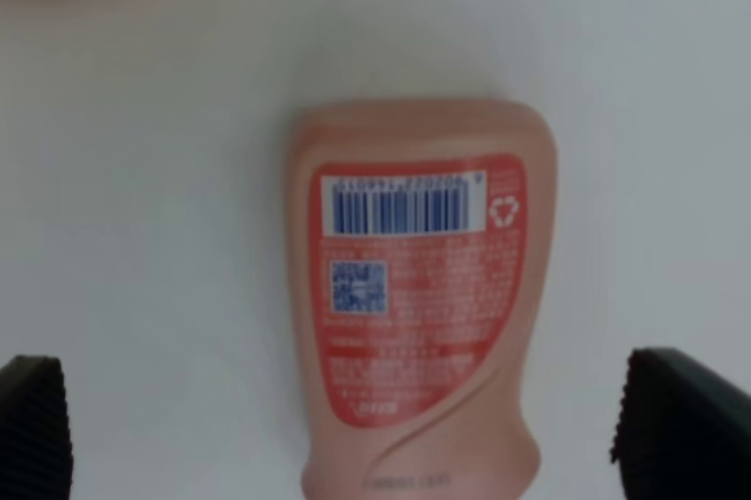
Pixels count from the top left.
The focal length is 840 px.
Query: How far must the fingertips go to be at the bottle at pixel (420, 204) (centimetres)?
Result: Around 4.2 cm to the bottle at pixel (420, 204).
